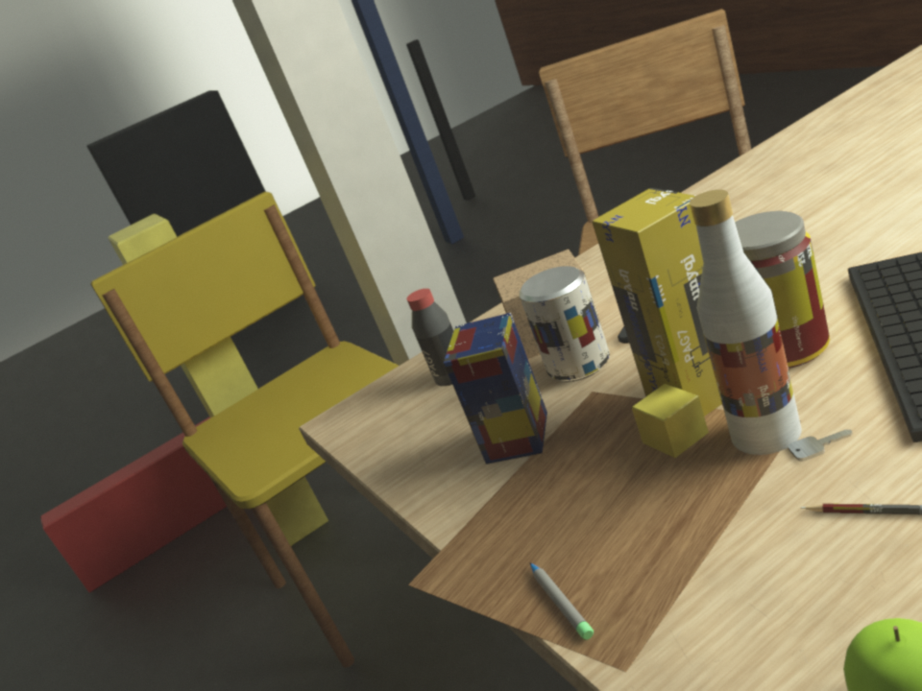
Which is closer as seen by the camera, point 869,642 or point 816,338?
point 869,642

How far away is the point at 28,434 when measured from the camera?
3626 mm

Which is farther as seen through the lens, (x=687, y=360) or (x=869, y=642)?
(x=687, y=360)

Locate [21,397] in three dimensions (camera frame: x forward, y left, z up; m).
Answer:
(4.051, 1.985, -0.236)

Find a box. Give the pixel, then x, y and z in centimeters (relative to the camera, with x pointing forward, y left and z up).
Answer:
[660,290], at (78.6, -17.5, 4.8)

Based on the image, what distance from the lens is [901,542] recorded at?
642mm

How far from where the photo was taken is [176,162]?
3.63m

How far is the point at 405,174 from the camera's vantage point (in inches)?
79.48

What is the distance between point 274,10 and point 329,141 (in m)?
0.28

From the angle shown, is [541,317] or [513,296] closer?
[541,317]

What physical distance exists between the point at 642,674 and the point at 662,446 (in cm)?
24.7

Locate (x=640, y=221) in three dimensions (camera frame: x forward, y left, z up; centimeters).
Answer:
(77.7, -15.5, 10.8)

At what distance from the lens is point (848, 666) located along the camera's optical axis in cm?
52.1

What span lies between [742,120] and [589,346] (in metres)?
1.27

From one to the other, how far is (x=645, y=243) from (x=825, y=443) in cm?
22.7

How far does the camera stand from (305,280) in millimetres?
2024

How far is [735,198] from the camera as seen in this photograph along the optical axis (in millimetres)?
1266

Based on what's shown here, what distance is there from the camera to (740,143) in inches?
80.84

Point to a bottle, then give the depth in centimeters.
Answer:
(431, 332), 105.0 centimeters
